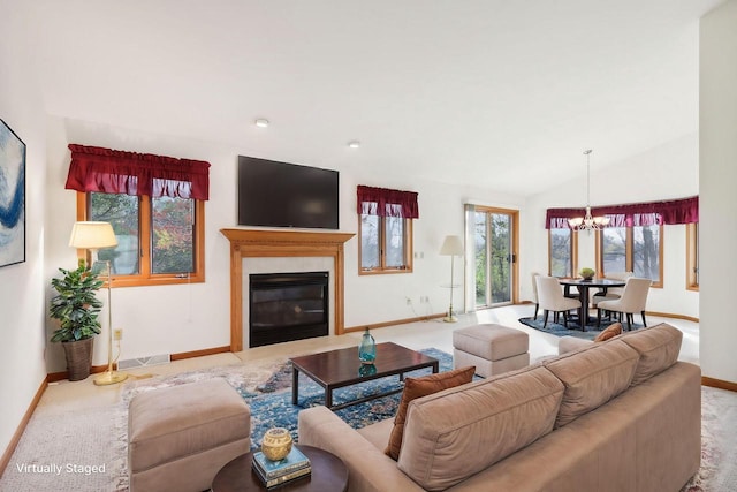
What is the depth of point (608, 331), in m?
2.188
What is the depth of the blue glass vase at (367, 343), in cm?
287.1
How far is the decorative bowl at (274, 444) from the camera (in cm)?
122.3
